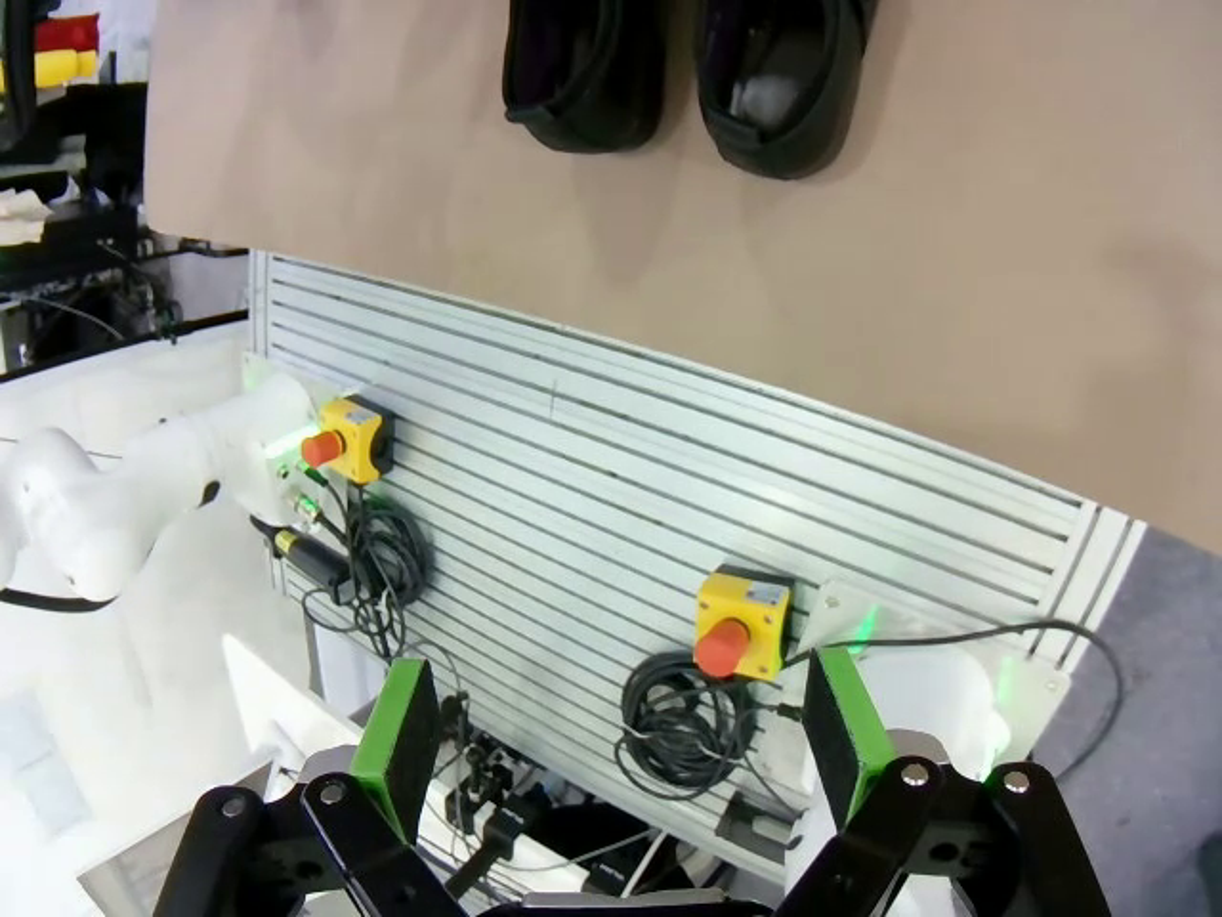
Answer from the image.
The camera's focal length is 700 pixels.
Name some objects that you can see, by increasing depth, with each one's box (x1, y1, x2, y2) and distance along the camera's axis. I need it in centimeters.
- black shoe: [502, 0, 666, 153]; 30.6 cm
- black shoe: [697, 0, 876, 180]; 32.0 cm
- red object: [695, 619, 750, 678]; 53.9 cm
- yellow object: [695, 565, 794, 680]; 55.9 cm
- coiled black cable: [615, 651, 762, 800]; 67.7 cm
- red object: [300, 432, 346, 468]; 73.1 cm
- yellow object: [321, 399, 393, 485]; 75.4 cm
- coiled black cable: [302, 483, 432, 665]; 84.8 cm

